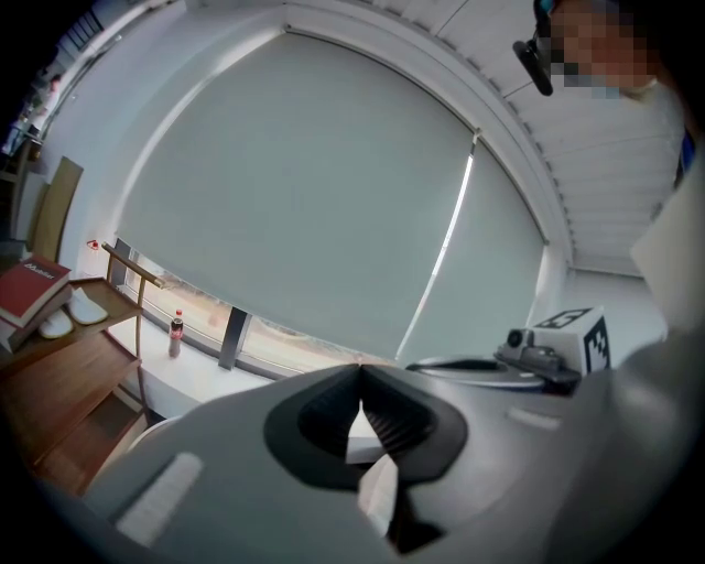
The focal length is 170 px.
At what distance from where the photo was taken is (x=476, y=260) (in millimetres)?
1007

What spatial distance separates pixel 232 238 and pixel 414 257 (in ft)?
2.84

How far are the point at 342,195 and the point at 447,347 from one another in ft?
3.74

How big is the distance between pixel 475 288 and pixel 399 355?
71.7 centimetres

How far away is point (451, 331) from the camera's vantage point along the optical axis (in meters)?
1.01

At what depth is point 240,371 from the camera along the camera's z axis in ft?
2.32

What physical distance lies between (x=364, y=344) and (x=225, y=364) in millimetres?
724

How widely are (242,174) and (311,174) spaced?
0.30 m

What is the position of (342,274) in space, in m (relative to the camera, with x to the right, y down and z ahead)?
(-0.069, -0.033, 0.746)

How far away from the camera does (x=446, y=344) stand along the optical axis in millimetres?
1012

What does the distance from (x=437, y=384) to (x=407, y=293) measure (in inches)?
32.50

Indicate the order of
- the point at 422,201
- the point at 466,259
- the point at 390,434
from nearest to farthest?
the point at 390,434 < the point at 422,201 < the point at 466,259

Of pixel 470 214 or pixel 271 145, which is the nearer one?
pixel 271 145

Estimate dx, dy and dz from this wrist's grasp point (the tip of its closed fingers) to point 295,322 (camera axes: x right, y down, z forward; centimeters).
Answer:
(-28.4, 12.6, 59.9)

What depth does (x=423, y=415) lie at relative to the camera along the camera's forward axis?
0.166ft

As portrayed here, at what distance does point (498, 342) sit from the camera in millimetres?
1249

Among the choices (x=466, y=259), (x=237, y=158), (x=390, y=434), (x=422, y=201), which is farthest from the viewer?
(x=466, y=259)

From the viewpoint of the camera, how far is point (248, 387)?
646 mm

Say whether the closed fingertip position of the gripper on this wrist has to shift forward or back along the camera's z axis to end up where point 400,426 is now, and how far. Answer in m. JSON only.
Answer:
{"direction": "back", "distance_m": 0.046}

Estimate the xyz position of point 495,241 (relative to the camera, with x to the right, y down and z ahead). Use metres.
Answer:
(1.077, -0.317, 1.060)

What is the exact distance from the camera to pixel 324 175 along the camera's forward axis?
66.6 cm

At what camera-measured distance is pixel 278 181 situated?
61.2 centimetres

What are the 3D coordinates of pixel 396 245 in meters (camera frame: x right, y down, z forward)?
(0.194, -0.186, 0.806)

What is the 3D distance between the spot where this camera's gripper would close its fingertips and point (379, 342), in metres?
0.79

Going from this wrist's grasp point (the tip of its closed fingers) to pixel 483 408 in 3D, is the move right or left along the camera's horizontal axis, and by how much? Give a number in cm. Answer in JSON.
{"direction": "right", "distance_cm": 3.6}

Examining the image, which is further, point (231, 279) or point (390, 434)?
point (231, 279)

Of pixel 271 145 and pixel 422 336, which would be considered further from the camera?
pixel 422 336
